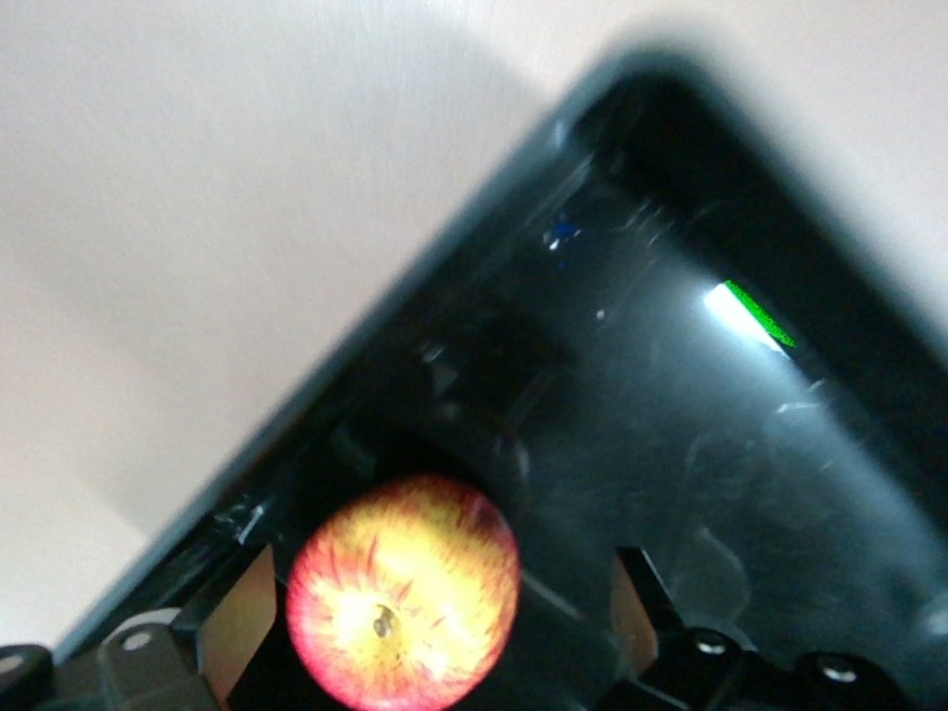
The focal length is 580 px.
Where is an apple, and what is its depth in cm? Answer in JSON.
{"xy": [405, 590], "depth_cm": 17.0}
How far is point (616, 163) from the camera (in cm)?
19.1
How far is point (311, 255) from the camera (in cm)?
21.7
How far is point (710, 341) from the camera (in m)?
0.20
